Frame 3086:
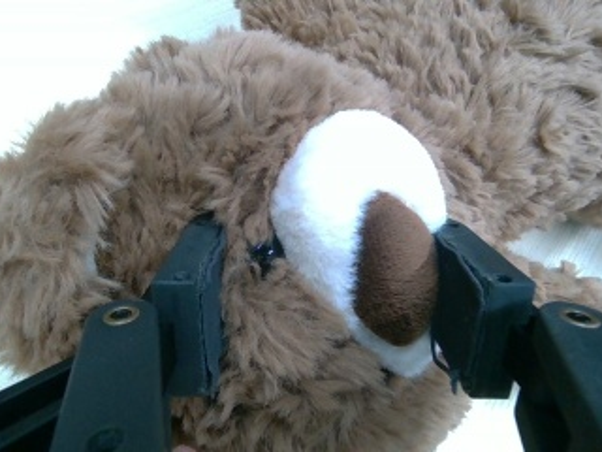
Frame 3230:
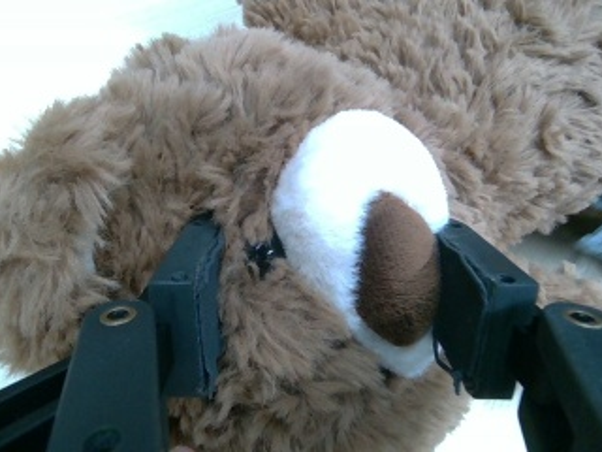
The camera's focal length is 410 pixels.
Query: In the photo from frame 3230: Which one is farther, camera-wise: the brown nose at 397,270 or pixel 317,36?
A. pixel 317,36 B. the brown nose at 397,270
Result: A
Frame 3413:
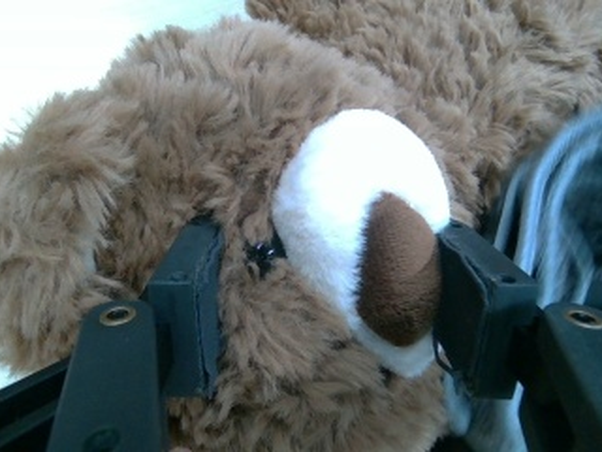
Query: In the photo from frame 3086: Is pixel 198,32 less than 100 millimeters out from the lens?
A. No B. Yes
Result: A
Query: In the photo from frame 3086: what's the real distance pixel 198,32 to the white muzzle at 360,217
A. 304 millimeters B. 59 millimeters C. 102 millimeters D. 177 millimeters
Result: D
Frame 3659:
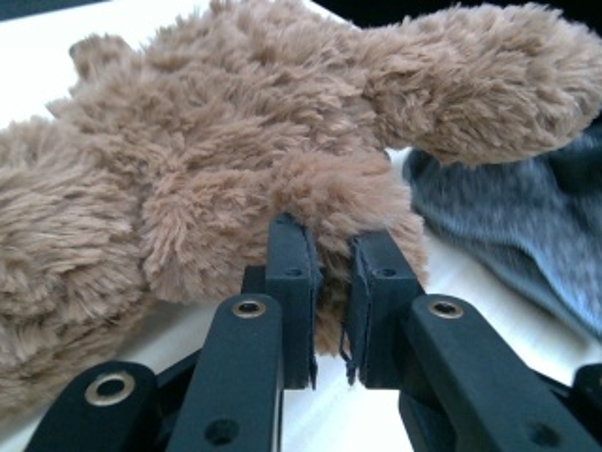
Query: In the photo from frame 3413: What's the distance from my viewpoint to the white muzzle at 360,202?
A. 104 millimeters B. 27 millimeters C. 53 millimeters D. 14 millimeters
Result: A
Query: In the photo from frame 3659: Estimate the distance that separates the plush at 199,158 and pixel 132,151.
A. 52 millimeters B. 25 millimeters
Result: B
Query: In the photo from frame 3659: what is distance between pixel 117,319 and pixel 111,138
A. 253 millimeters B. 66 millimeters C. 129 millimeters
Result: B
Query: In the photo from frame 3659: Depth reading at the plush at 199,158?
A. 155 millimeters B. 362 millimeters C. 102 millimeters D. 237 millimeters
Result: A
